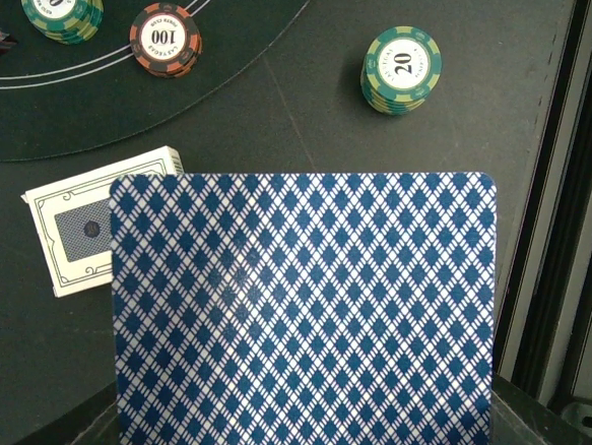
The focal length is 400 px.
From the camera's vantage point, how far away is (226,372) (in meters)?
0.064

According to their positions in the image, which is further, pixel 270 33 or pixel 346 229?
pixel 270 33

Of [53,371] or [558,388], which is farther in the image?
[53,371]

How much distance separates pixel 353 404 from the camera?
0.070 metres

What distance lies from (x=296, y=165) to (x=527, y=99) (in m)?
0.143

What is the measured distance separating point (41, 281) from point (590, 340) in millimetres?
338

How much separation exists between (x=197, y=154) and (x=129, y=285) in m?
0.193

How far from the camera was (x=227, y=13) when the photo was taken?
0.242m

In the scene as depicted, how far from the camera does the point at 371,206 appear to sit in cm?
6.5

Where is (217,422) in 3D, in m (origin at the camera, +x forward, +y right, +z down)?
(0.064, -0.013, 0.032)

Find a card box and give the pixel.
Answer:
(104, 234)

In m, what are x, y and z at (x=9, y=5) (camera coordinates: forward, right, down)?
(0.252, -0.176, -0.133)

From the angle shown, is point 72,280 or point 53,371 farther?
point 53,371

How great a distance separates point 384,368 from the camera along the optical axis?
6.4cm

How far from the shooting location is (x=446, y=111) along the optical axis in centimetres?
23.5

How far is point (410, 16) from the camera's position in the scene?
0.236 metres

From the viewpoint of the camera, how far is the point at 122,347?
62mm

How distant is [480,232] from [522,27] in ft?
0.753
